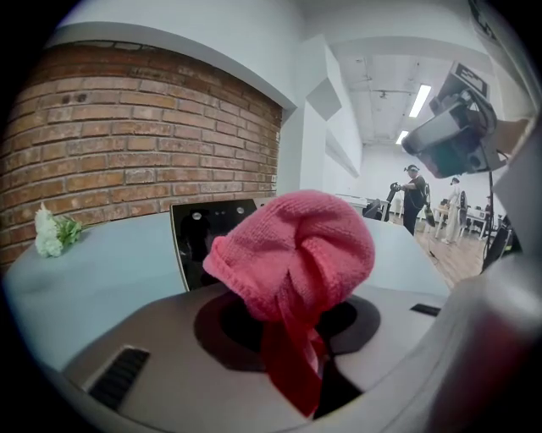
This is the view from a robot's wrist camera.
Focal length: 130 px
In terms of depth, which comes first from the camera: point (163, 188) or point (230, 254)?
point (230, 254)
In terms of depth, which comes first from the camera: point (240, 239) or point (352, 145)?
point (240, 239)
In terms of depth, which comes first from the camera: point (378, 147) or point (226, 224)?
point (226, 224)
